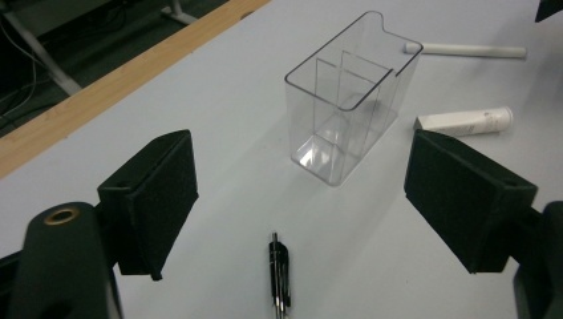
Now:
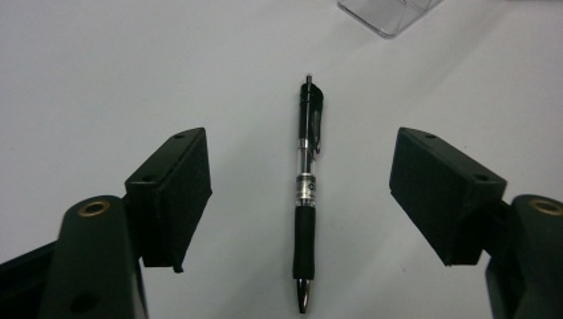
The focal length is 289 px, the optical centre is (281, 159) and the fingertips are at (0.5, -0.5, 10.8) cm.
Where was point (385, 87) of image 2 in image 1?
[337, 232]
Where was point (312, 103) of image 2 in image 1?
[279, 260]
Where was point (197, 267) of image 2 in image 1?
out of view
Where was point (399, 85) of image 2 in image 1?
[348, 230]
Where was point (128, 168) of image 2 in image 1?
out of view
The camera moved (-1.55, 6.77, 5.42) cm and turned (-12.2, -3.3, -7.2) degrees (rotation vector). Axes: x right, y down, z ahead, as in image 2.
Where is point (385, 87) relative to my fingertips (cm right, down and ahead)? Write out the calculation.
Match in image 1: (337, 232)
Lens distortion: small
Without the rotation = (337, 232) rotated by (12.2, 3.3, 7.2) degrees = (347, 177)
Shift in y = 177 - 87 = 90 px
Pixels from centre = 177 - 159 = 18 px
Depth = (focal length * move down - pixels from centre * move ahead) / shift = (289 * 6.77 - 18 * 5.42) / 90 = (1956.53 - 97.56) / 90 = 1858.97 / 90 = 20.7 cm
Right of the camera = (x - centre x) * depth / focal length = (385 - 281) * 20.7 / 289 = 7.4 cm
Down from the camera = (y - centre y) * depth / focal length = (87 - 159) * 20.7 / 289 = -5.2 cm
Offset = (right, down, depth) - fingertips = (7.4, -5.2, 20.7) - (0.5, -0.5, 10.8) = (6.9, -4.7, 9.9) cm
Between the fingers? no
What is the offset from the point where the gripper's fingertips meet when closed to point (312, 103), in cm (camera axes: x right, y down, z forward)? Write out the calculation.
Match in image 1: (279, 260)
Lens distortion: small
Without the rotation = (279, 260) rotated by (12.2, 3.3, 7.2) degrees = (287, 195)
Shift in y = 195 - 103 = 92 px
Pixels from centre = 195 - 159 = 36 px
Depth = (focal length * move down - pixels from centre * move ahead) / shift = (289 * 6.77 - 36 * 5.42) / 92 = (1956.53 - 195.12) / 92 = 1761.41 / 92 = 19.1 cm
Right of the camera = (x - centre x) * depth / focal length = (312 - 281) * 19.1 / 289 = 2.0 cm
Down from the camera = (y - centre y) * depth / focal length = (103 - 159) * 19.1 / 289 = -3.7 cm
Offset = (right, down, depth) - fingertips = (2.0, -3.7, 19.1) - (0.5, -0.5, 10.8) = (1.5, -3.2, 8.3) cm
Between the fingers? no
